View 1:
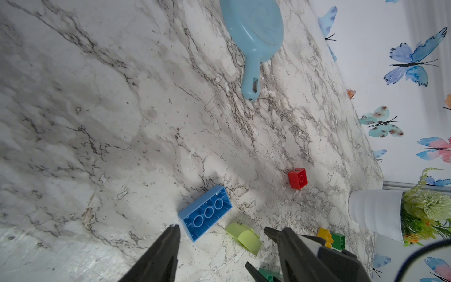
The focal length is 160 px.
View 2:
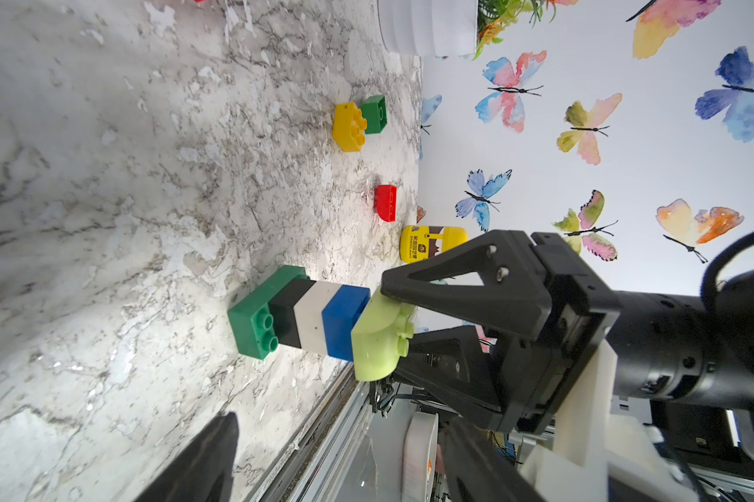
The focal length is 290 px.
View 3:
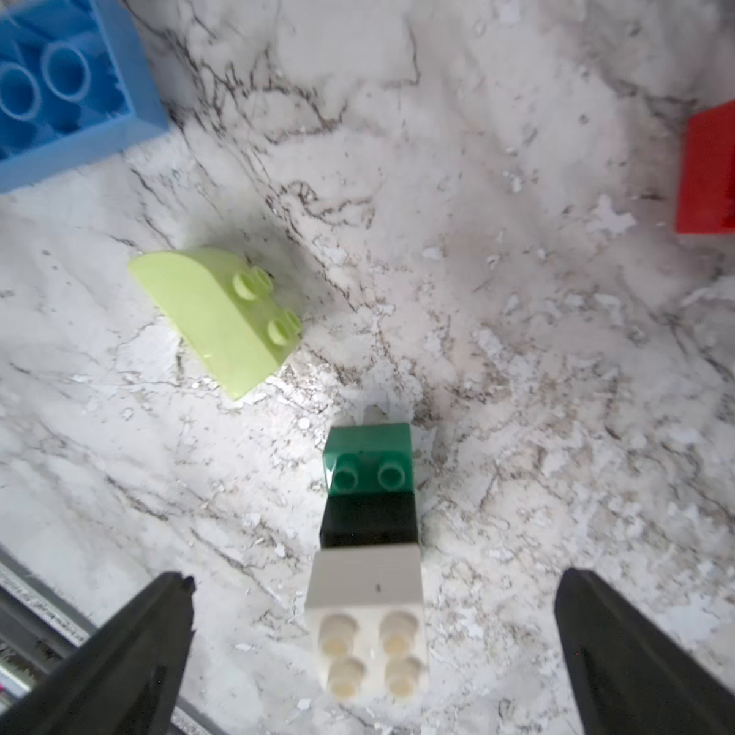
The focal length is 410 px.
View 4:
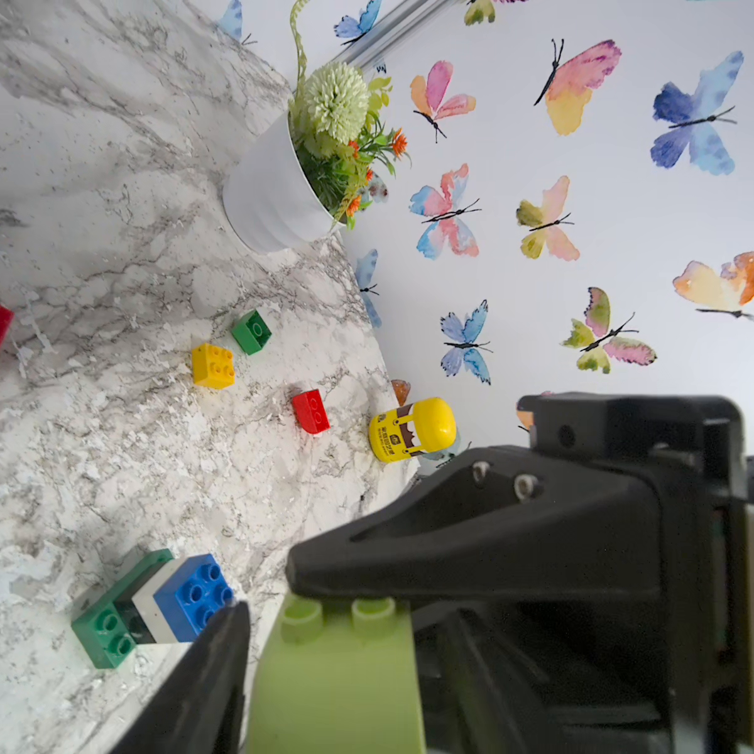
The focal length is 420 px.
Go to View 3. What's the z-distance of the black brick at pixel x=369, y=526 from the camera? 13.2 cm
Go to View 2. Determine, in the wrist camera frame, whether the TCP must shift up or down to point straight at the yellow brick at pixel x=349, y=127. up
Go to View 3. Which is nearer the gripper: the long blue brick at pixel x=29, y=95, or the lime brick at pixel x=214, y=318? the lime brick
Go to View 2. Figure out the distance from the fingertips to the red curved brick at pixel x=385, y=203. 33.9 cm
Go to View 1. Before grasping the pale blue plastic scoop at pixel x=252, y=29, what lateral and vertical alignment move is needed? right 4.0 cm, up 12.6 cm
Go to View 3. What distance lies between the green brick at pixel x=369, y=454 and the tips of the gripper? 5.2 cm
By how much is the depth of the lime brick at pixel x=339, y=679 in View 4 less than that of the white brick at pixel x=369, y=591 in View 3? 3.7 cm
